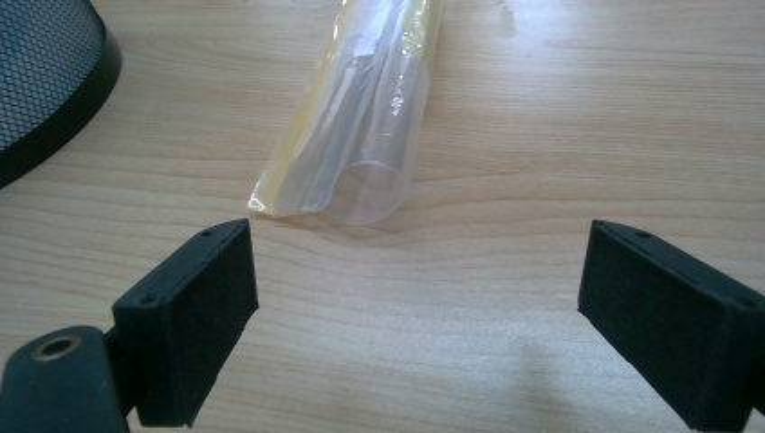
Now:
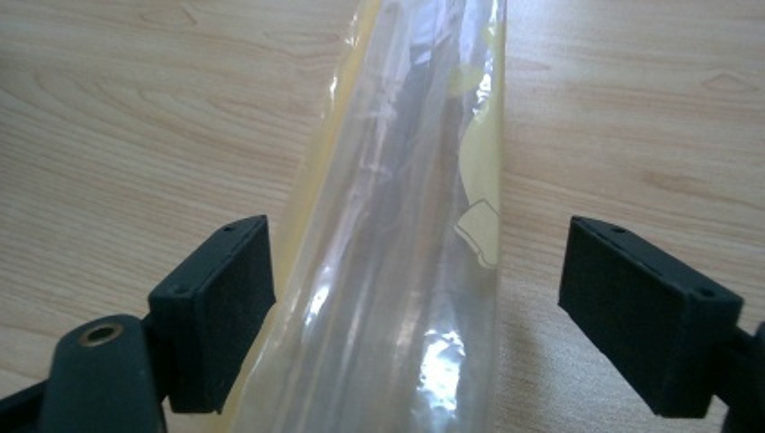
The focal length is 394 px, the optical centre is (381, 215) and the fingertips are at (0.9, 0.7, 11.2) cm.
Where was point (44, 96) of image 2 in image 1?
[155, 52]
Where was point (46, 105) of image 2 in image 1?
[156, 56]
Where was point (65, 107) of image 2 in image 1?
[168, 55]
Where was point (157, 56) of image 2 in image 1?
[223, 22]
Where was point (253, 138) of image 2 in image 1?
[287, 55]
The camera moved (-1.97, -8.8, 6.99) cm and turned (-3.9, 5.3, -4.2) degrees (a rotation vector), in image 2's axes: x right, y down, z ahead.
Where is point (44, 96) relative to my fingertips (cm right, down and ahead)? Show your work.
In image 1: (155, 52)
Lens distortion: small
Corrected for the turn = (155, 52) rotated by (3.9, -5.3, 4.2) degrees = (110, -11)
Disparity in y = -11 - 96 = -107 px
Pixels from centre = -11 - 215 = -226 px
Depth = (focal length * move down - pixels from centre * move ahead) / disparity = (394 * (-8.8) - (-226) * 6.99) / (-107) = (-3467.2 - (-1579.74)) / (-107) = -1887.46 / (-107) = 17.6 cm
Right of the camera ~ -15.2 cm
Down from the camera ~ -5.4 cm
From the fingertips = (right, down, depth) - fingertips = (-15.2, -5.4, 17.6) - (0.9, 0.7, 11.2) = (-16.1, -6.1, 6.4) cm
Would closing now pinch that exact spot? no
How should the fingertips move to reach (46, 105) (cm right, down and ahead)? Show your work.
In image 1: (156, 56)
Lens distortion: small
Corrected for the turn = (156, 56) rotated by (3.9, -5.3, 4.2) degrees = (111, -6)
Disparity in y = -6 - 105 = -111 px
Pixels from centre = -6 - 215 = -221 px
Depth = (focal length * move down - pixels from centre * move ahead) / disparity = (394 * (-8.8) - (-221) * 6.99) / (-111) = (-3467.2 - (-1544.79)) / (-111) = -1922.41 / (-111) = 17.3 cm
Right of the camera ~ -14.9 cm
Down from the camera ~ -4.9 cm
From the fingertips = (right, down, depth) - fingertips = (-14.9, -4.9, 17.3) - (0.9, 0.7, 11.2) = (-15.8, -5.6, 6.1) cm
Would closing now pinch that exact spot? no
